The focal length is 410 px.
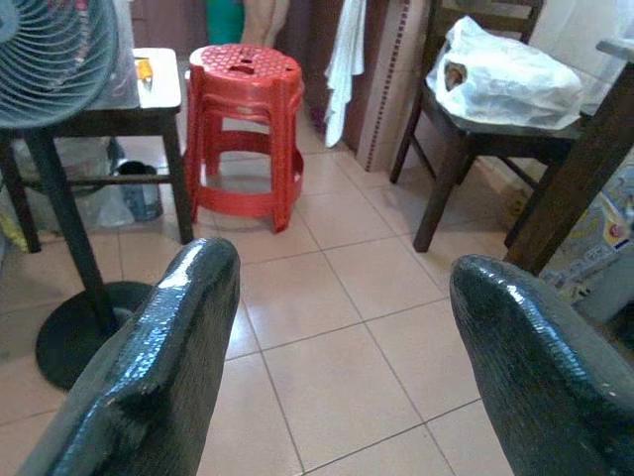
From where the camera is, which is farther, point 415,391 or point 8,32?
point 415,391

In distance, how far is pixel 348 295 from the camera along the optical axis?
1.066 metres

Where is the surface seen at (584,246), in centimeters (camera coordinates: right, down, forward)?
(63.6, 2.3, 97.2)

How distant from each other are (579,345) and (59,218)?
0.783 meters

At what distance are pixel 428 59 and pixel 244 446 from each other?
3.810 ft

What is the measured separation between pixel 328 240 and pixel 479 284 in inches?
44.30

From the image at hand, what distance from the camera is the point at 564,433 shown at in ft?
0.200

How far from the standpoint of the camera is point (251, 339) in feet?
3.065

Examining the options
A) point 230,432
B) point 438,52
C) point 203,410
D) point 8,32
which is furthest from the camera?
point 438,52

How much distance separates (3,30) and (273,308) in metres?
0.734

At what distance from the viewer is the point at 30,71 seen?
0.453m

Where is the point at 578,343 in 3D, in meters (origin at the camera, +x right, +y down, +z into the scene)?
(0.040, 0.017, 0.063)

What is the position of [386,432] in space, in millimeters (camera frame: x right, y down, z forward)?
(132, 401, 821)

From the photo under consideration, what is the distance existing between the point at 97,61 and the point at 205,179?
0.874 meters

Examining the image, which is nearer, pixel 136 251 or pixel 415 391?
pixel 415 391

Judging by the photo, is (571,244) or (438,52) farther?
(438,52)

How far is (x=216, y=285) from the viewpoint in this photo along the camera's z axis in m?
0.080

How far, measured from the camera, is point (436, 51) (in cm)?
121.9

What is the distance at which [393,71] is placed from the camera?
1300mm

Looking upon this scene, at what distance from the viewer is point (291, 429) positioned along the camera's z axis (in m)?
0.805

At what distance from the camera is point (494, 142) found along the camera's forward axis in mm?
1021

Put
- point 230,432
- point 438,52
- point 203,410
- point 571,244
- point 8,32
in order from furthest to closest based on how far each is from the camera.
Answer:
point 438,52, point 571,244, point 230,432, point 8,32, point 203,410

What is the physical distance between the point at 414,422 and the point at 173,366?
89.1 centimetres
